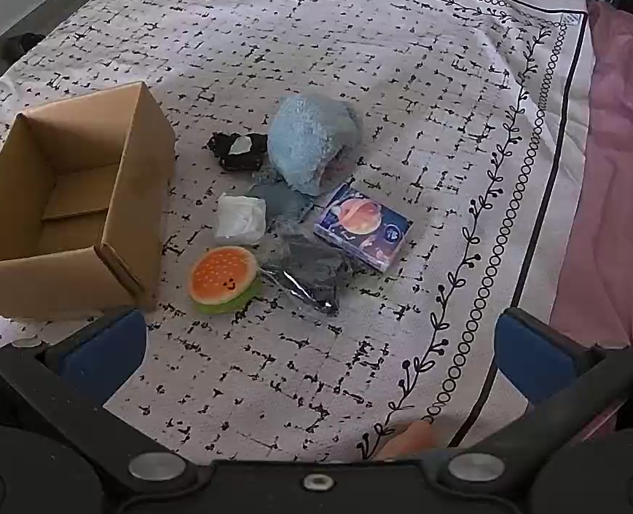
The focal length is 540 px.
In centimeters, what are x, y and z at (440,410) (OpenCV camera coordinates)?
(8.9, 11.4, 38.2)

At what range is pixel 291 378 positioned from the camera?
1.313ft

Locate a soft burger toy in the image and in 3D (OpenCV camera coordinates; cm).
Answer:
[224, 279], at (-7.0, 1.8, 41.4)

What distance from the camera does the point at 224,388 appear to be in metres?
0.395

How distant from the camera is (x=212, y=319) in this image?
0.429 metres

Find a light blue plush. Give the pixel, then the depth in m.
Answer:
[310, 140], 0.443 m

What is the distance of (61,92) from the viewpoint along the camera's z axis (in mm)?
633

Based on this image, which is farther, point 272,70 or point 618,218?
point 272,70

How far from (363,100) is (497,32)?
0.746 ft

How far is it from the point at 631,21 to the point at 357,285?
1.885ft

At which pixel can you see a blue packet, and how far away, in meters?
[363, 229], 0.449 meters

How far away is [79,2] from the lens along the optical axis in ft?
5.429

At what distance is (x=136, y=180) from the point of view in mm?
420

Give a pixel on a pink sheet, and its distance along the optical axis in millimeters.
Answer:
(616,151), 493 millimeters

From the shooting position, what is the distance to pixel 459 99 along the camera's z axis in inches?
22.10

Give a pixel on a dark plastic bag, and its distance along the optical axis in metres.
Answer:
(314,271), 0.412 metres

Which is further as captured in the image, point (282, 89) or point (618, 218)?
point (282, 89)

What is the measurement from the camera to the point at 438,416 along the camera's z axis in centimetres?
37.8

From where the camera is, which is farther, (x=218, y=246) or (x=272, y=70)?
(x=272, y=70)

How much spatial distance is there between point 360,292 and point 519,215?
0.555ft

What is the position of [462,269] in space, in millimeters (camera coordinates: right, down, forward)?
(123, 12, 452)

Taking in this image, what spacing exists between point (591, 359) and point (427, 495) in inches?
2.00
